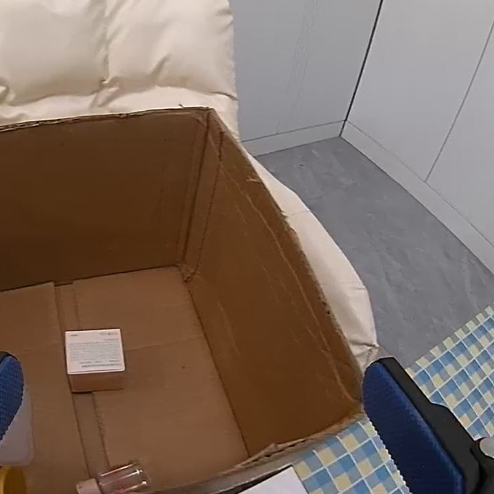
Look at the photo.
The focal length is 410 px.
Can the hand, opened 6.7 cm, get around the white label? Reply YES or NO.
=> YES
